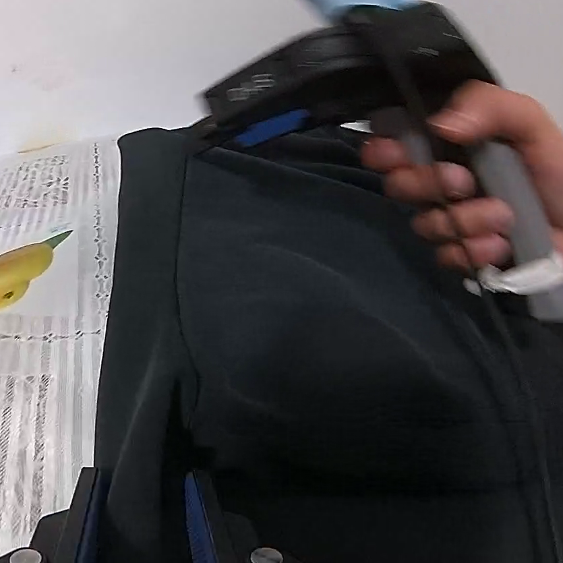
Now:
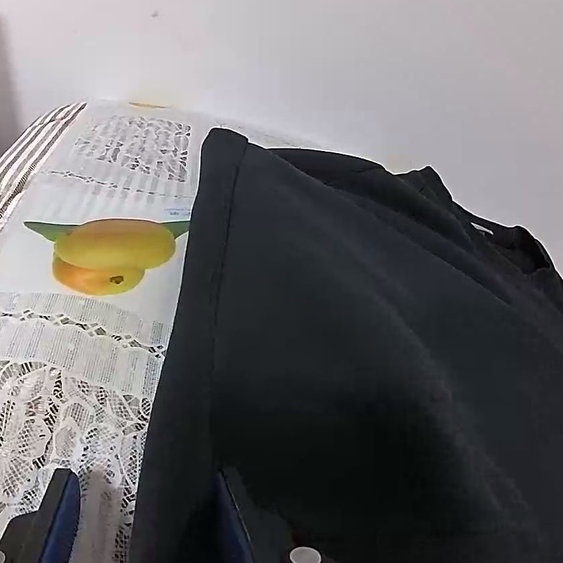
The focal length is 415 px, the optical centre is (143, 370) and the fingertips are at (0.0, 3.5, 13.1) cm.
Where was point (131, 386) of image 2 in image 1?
[32, 369]
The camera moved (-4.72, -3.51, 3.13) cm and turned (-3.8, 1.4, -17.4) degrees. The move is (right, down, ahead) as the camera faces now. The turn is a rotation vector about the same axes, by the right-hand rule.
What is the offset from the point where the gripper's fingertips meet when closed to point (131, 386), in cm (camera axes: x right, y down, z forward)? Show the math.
Match in image 1: (32, 369)
Lens distortion: small
With the camera's turn undone = (32, 369) rotated by (3.8, -1.4, 17.4) degrees = (30, 307)
Disparity in x = 30 - 131 = -101 px
Pixels from centre = 30 - 143 = -113 px
Depth = (focal length * move right - pixels from centre * move ahead) / disparity = (415 * (-4.72) - (-113) * 3.13) / (-101) = (-1958.8 - (-353.69)) / (-101) = -1605.11 / (-101) = 15.9 cm
Right of the camera = (x - centre x) * depth / focal length = (131 - 143) * 15.9 / 415 = -0.5 cm
Down from the camera = (y - centre y) * depth / focal length = (386 - 370) * 15.9 / 415 = 0.6 cm
From the fingertips = (right, down, depth) - fingertips = (-0.5, 0.6, 15.9) - (0.0, 3.5, 13.1) = (-0.5, -2.9, 2.8) cm
Between the fingers? no
